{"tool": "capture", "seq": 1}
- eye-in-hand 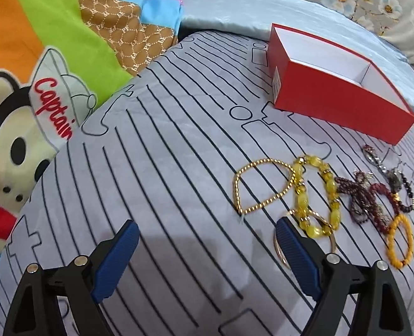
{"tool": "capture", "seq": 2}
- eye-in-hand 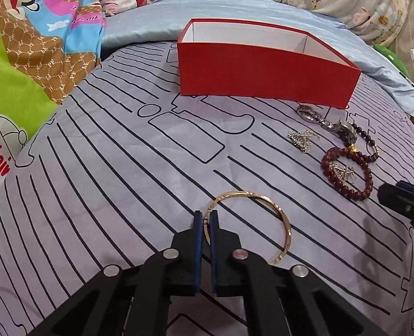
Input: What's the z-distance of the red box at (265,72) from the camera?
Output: Its depth is about 18.7 centimeters.
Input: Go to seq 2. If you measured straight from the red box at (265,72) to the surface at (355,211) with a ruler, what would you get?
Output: Roughly 16.7 centimeters.
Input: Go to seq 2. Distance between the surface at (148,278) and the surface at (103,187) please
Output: It comes to 10.3 centimeters.
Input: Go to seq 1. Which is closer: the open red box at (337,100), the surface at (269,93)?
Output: The open red box at (337,100) is nearer the lens.
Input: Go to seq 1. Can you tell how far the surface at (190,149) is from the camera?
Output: Looks like 17.8 centimeters.
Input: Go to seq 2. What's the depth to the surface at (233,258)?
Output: I'd say 7.6 centimeters.
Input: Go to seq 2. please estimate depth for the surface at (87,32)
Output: About 31.5 centimeters from the camera.
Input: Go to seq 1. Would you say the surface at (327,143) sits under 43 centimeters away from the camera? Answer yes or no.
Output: Yes.
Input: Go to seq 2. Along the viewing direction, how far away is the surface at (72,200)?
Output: Its depth is about 13.0 centimeters.
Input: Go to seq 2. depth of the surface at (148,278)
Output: 6.1 centimeters from the camera.
